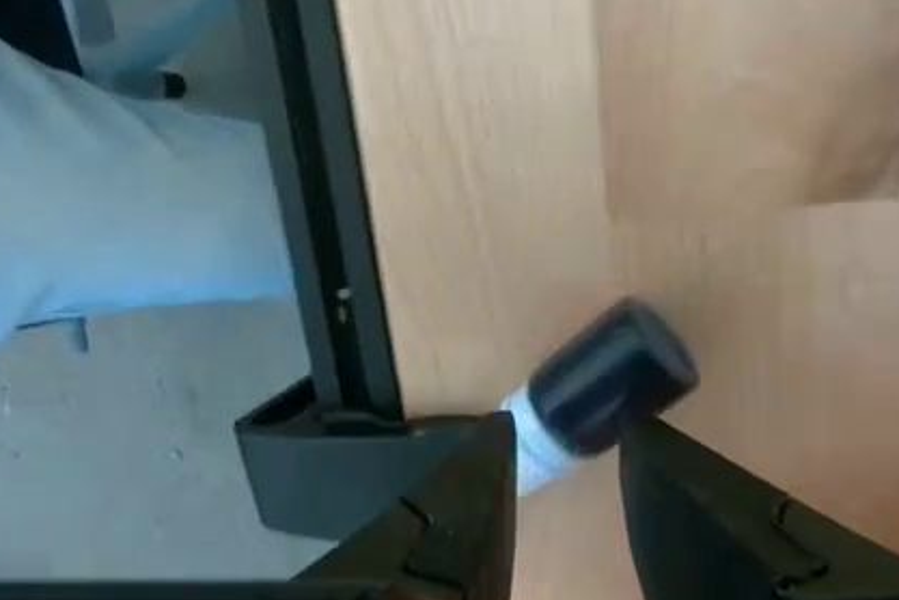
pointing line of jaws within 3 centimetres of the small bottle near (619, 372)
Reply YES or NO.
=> YES
